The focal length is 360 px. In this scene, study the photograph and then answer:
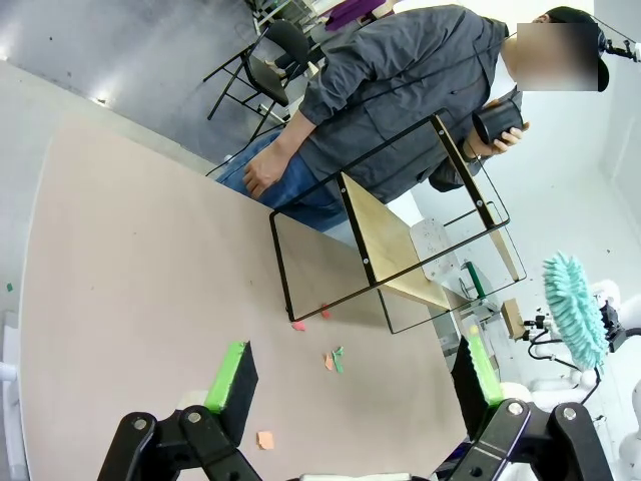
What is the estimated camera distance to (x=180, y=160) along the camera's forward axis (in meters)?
1.56

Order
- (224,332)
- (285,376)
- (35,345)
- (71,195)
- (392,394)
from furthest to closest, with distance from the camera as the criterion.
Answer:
1. (392,394)
2. (285,376)
3. (224,332)
4. (71,195)
5. (35,345)

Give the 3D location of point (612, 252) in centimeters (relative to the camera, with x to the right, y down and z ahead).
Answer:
(260.8, 5.4, 249.5)

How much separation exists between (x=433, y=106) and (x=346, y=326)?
473 millimetres

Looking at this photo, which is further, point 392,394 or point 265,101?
point 265,101

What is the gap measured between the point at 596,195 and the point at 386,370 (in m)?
3.17

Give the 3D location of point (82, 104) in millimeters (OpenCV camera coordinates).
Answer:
(-954, -565, 1153)

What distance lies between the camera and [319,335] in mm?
620

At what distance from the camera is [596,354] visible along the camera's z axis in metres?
0.48

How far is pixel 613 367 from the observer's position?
7.441 feet

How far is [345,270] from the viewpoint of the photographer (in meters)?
0.82

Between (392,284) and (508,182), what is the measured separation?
8.880ft

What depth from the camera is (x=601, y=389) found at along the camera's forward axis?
2.28 metres

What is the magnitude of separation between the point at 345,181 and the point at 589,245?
3153 mm

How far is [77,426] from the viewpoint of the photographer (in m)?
0.23

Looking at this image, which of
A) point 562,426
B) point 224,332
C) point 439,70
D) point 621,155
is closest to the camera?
point 562,426

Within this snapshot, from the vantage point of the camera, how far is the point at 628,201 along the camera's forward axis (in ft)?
7.98

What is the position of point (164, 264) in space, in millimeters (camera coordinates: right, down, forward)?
(-189, 22, 412)

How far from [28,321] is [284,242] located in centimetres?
47.1

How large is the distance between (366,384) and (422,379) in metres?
0.32

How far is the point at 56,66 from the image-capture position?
1.10 m

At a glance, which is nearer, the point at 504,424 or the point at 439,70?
the point at 504,424

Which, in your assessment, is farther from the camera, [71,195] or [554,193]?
[554,193]
